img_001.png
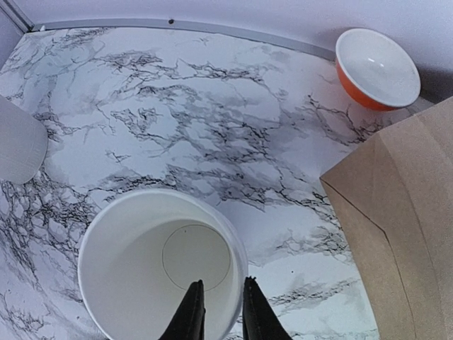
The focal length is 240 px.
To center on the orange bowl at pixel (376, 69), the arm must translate right.
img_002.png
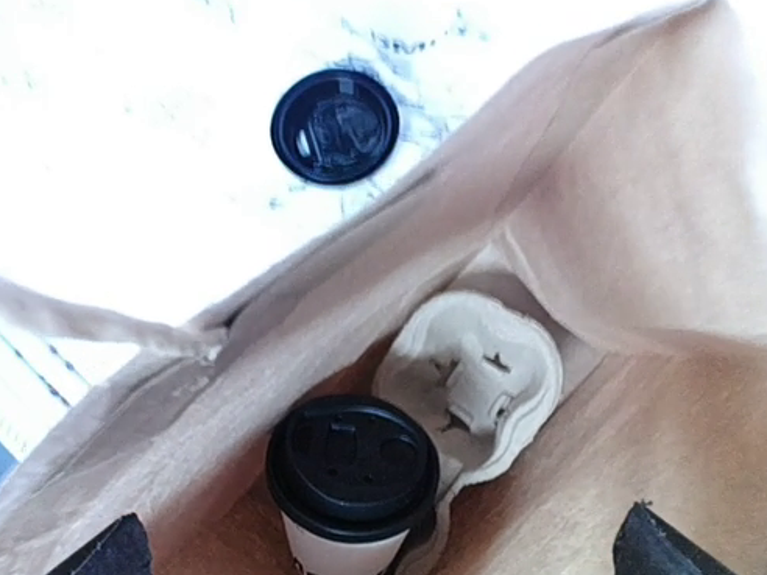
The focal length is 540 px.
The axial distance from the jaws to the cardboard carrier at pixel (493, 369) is 22.8 cm.
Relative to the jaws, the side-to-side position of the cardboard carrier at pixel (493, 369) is 7.7 cm right.
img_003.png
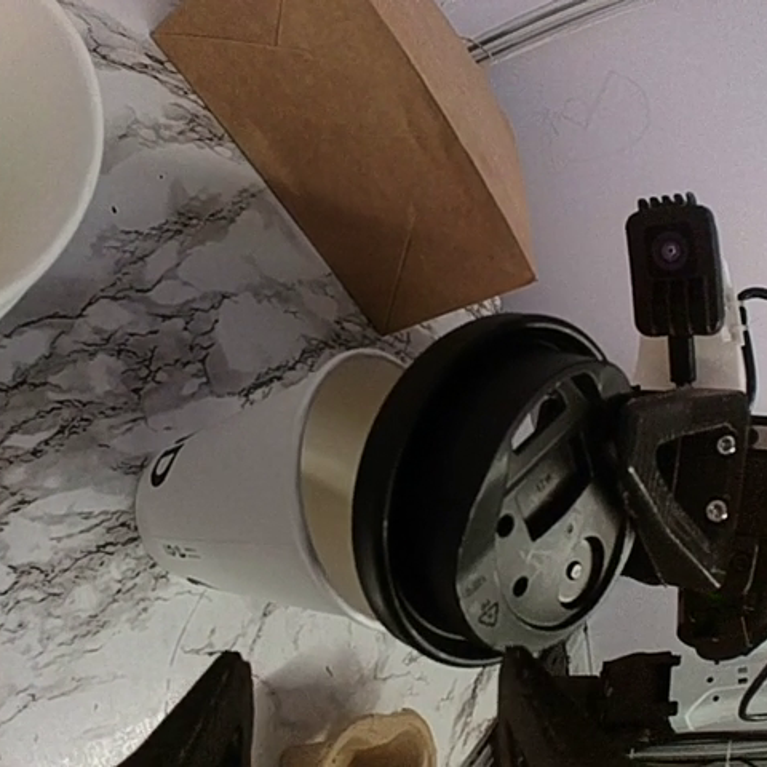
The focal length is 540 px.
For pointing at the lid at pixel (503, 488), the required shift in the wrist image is up.
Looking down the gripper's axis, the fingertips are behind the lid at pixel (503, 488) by 1.9 cm.
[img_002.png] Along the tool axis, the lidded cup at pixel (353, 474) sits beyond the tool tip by 11.7 cm.
